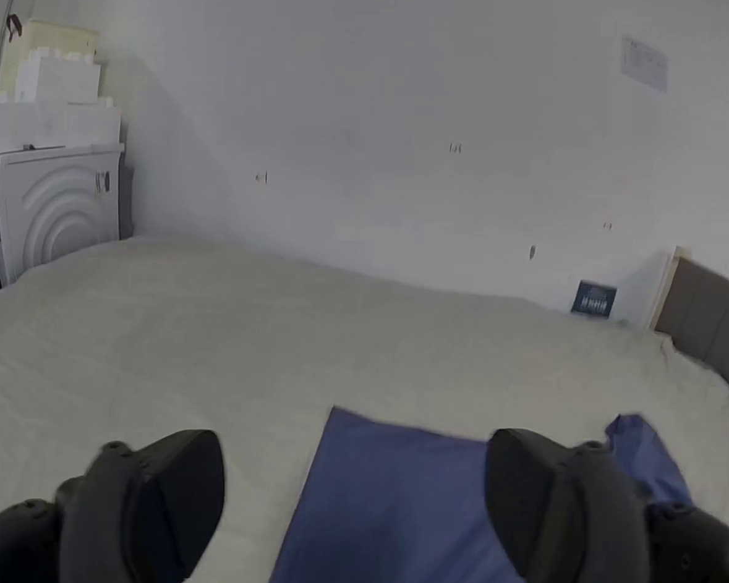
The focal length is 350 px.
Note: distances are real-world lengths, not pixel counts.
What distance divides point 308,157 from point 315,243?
0.302 meters

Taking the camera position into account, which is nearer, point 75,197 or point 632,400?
point 632,400

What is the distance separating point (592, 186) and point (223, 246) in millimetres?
1315

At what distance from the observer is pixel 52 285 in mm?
665

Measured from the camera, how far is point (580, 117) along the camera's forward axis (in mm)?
945

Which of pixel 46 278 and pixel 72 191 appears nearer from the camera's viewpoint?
pixel 46 278

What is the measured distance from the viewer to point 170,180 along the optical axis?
1.220 meters

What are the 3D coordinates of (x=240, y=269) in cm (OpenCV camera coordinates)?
(-36.7, -6.2, 99.2)

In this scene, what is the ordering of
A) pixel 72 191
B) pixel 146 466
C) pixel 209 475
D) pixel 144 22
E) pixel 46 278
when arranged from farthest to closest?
pixel 144 22 > pixel 72 191 > pixel 46 278 > pixel 209 475 > pixel 146 466

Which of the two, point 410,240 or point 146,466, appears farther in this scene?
point 410,240

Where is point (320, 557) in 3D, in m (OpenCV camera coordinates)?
(-0.044, 0.281, 0.299)

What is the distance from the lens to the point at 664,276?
1.053 metres

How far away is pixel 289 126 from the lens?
43.14 inches

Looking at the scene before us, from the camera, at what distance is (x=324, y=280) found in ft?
3.423

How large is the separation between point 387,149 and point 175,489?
3.751ft

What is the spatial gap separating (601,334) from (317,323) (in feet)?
2.913

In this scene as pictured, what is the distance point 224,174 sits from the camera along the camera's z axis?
3.883 ft

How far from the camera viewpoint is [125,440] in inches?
14.56

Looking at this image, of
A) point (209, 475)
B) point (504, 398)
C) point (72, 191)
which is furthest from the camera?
point (72, 191)

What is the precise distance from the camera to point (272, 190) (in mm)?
1184

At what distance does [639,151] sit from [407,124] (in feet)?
2.839

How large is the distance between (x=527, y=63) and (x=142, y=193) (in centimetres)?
156.1

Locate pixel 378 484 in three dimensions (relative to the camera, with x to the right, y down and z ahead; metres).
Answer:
(0.019, 0.246, 0.404)
